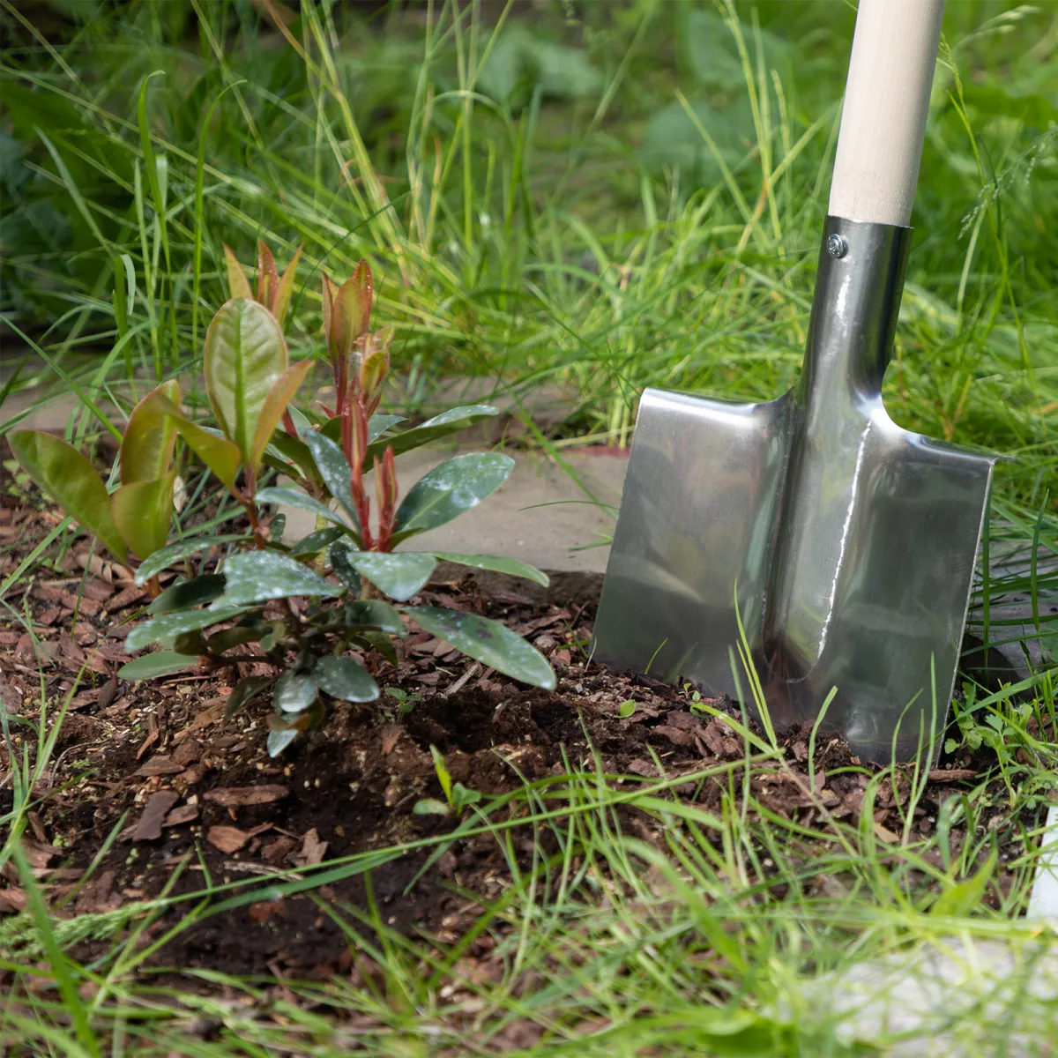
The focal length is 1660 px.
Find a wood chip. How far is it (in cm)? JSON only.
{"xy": [245, 794], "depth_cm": 85.8}
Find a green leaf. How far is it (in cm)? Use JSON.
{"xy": [242, 367], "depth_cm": 80.9}
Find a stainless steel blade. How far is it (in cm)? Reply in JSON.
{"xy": [802, 530], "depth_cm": 95.8}
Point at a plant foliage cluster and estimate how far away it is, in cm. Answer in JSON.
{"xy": [322, 487], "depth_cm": 89.3}
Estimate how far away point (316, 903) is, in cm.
79.4
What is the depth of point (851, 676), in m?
0.93
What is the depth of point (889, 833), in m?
0.87
